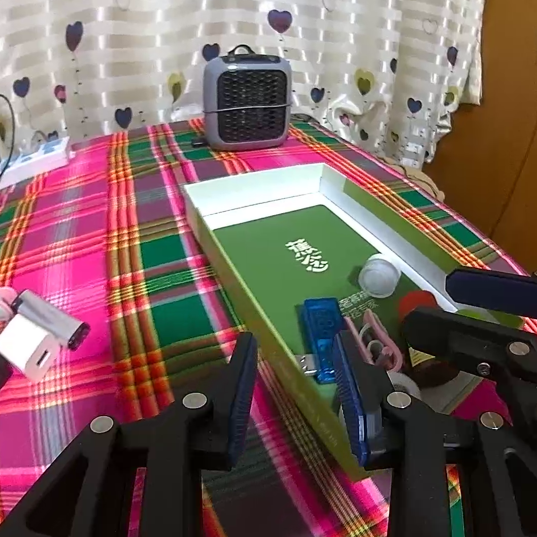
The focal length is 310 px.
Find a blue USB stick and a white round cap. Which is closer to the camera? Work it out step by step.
Blue USB stick: at (319, 336), depth ~ 17.5 cm
White round cap: at (378, 275), depth ~ 21.0 cm
Compare the depths: 17.5 < 21.0
Answer: blue USB stick
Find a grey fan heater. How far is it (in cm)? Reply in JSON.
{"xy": [248, 103], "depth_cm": 36.4}
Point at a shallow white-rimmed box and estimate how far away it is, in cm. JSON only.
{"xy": [329, 179], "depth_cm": 30.9}
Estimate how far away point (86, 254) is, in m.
0.227
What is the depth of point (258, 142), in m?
0.401
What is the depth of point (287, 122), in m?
0.404
